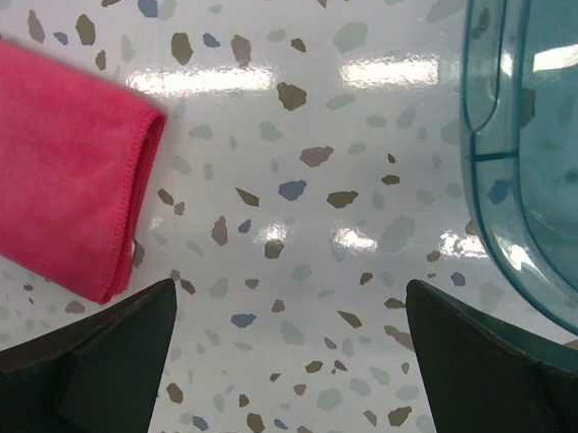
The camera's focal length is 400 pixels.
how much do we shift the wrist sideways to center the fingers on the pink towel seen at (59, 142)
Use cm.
16.1cm left or so.
